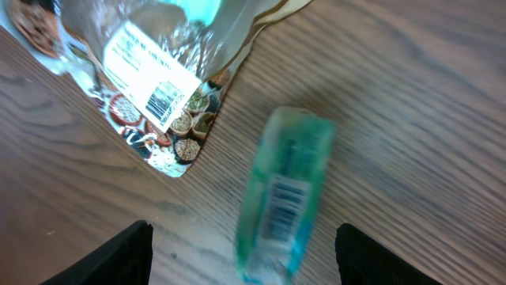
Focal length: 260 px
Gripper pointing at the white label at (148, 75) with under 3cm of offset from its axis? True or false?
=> False.
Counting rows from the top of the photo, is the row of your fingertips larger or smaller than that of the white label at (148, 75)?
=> Larger.
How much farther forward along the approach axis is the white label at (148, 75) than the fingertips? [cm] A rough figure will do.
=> 6cm.
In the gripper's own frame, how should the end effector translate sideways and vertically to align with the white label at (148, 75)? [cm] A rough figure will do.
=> Left: 5cm; up: 5cm.
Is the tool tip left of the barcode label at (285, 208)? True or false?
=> True.
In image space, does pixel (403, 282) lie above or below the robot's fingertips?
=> Below.
